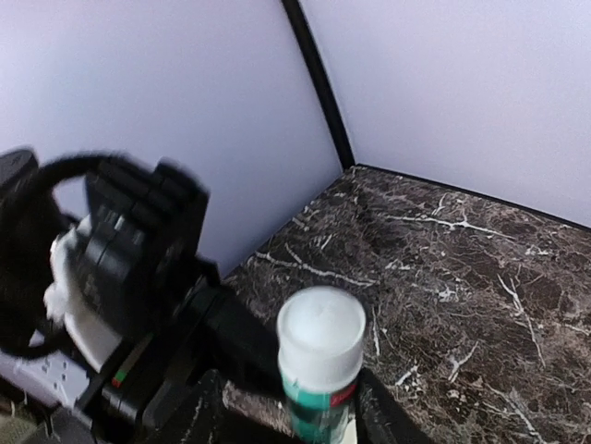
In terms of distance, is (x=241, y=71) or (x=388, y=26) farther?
(x=241, y=71)

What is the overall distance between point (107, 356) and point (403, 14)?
62.9cm

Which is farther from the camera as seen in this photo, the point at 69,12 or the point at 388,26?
the point at 388,26

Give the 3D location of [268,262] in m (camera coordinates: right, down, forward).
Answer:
(-0.038, 0.081, 0.651)

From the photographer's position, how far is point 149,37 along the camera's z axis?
46.9 centimetres

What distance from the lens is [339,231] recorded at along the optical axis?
0.643 metres

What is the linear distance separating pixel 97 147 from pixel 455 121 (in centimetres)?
66.1

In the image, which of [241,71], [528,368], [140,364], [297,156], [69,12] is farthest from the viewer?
[297,156]

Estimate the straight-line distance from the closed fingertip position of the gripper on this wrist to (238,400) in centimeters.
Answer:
41.0

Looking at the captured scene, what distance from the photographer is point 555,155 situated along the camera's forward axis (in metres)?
0.399

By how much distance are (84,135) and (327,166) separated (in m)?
0.591

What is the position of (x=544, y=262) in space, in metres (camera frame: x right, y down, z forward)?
(0.417, 0.064, 0.393)

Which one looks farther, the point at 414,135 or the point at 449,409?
the point at 414,135

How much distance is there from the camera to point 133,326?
0.076 metres

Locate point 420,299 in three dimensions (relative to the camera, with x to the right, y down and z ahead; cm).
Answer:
(20.8, 11.8, 45.3)

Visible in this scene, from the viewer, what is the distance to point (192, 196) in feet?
0.242

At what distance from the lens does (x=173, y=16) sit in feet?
1.579

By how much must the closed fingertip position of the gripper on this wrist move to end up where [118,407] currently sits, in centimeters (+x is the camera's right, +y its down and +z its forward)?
(-6.4, 1.8, 0.1)

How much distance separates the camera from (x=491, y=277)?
42.4 centimetres

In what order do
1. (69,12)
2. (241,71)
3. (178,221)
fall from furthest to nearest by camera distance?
(241,71) → (69,12) → (178,221)

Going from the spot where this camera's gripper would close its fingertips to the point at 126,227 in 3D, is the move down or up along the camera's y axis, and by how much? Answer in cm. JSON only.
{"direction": "up", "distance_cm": 5.1}

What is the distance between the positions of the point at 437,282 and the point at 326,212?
311 mm

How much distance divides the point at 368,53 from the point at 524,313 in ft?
1.839

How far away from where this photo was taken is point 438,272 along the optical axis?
47.5 centimetres

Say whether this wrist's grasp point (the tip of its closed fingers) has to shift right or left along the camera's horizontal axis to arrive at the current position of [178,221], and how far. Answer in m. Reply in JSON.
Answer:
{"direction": "left", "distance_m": 0.025}

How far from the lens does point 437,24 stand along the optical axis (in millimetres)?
431
